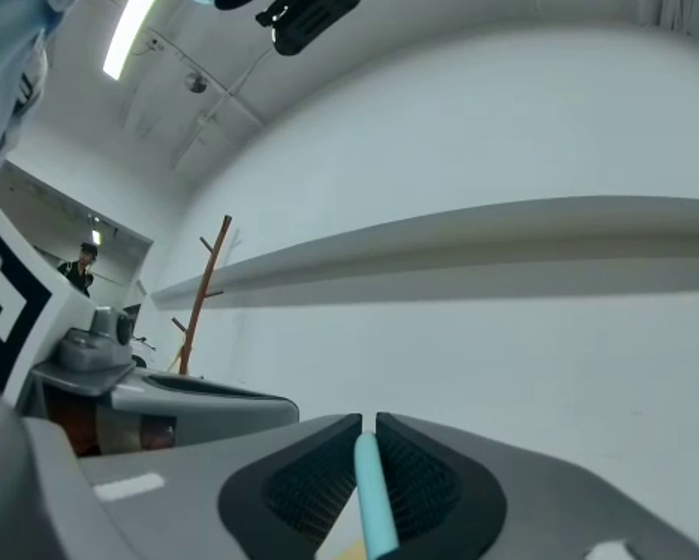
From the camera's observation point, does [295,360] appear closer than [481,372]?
No

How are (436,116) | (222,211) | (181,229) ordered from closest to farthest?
(436,116), (222,211), (181,229)

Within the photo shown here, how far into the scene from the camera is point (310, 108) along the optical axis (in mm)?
1433

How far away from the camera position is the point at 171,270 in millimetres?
1862

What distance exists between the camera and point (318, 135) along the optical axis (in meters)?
1.079

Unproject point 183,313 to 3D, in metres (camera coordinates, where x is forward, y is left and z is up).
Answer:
(1.697, 1.415, -0.257)

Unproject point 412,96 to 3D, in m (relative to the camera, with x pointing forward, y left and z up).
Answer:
(0.783, -0.241, 0.761)

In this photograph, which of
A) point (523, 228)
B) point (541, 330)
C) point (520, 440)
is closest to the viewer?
point (520, 440)

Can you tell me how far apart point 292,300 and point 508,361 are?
2.519 ft

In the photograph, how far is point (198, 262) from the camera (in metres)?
1.356

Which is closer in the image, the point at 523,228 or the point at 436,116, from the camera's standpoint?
the point at 523,228

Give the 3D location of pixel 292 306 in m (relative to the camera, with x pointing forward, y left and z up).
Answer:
(0.887, 0.227, -0.102)

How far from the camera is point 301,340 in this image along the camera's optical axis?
31.05 inches

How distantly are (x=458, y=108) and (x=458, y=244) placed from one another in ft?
1.559

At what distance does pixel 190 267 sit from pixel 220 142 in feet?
6.046

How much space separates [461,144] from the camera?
0.536 metres

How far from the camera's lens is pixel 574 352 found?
33.5 centimetres

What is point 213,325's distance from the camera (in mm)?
1256

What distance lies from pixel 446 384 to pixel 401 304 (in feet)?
0.813

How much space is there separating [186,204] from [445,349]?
3.795 meters

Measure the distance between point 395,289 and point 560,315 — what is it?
17.13 inches

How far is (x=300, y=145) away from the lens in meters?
1.153

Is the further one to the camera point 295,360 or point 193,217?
point 193,217
